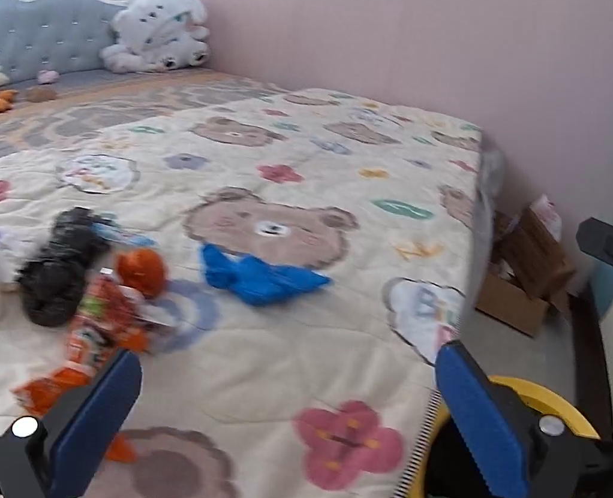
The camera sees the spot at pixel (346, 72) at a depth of 169.8 centimeters.
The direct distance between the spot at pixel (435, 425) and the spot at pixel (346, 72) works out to 175.0 centimeters.
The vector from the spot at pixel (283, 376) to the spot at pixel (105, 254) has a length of 24.4 centimeters.
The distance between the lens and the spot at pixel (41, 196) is 45.6 centimeters.
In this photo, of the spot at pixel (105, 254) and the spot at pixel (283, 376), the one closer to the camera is the spot at pixel (283, 376).
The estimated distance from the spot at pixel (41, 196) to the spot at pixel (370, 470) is 56.1 centimeters.
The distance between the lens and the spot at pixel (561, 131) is 126.1 centimeters.
